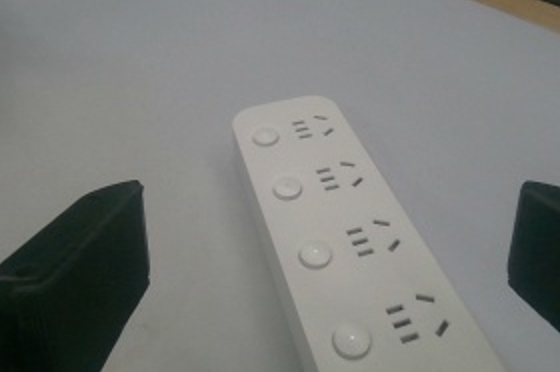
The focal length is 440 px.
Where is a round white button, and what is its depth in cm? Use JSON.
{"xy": [353, 339], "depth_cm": 17.0}
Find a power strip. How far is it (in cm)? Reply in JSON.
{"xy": [399, 357], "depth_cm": 16.6}
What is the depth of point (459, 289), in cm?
22.1
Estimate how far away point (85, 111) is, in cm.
32.3
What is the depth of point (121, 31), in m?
0.406
